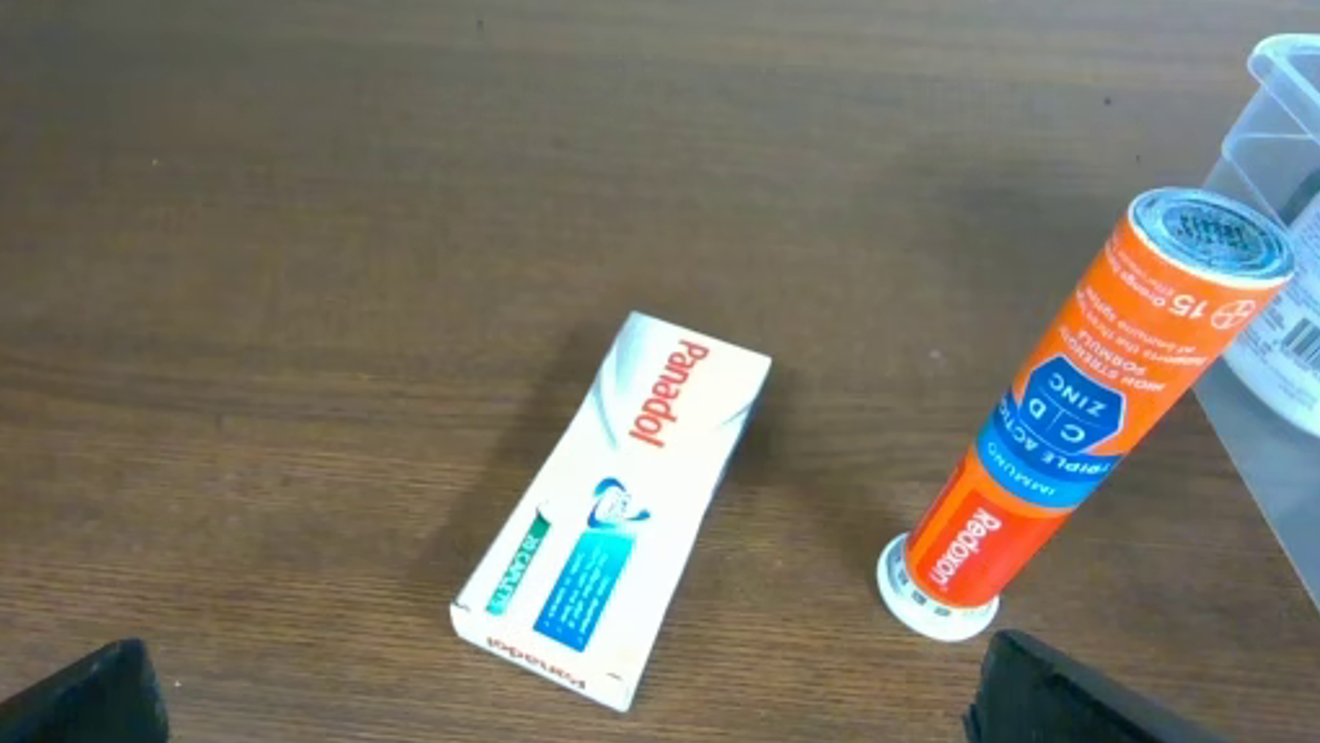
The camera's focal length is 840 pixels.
With respect to the white bottle, the white box located at [560, 604] is positioned to the left in the frame.
Toward the white bottle, the white box located at [560, 604] must move in the image in this vertical direction: up.
